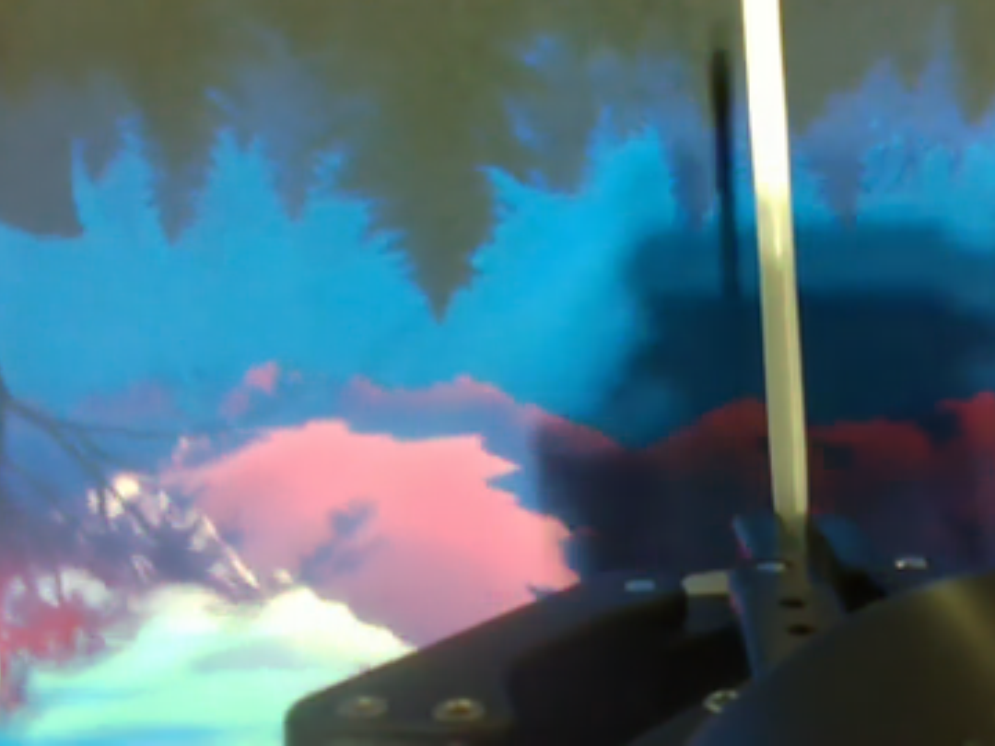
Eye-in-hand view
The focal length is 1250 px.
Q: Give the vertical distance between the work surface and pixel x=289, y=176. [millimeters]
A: 0
